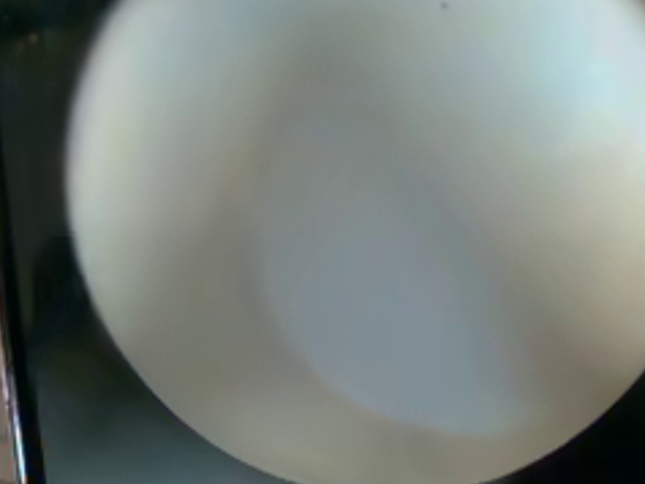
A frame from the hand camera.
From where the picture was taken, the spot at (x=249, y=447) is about 8.9 centimetres away.
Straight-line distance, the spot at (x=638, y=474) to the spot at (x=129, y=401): 5.3 centimetres.
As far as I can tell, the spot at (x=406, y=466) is 8.9 centimetres from the camera.
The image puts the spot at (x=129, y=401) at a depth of 8.9 centimetres.
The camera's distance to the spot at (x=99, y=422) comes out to 9.0 centimetres.
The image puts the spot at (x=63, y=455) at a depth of 9.1 centimetres.
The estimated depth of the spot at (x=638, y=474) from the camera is 8.9 centimetres.
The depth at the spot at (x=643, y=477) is 8.9 centimetres.
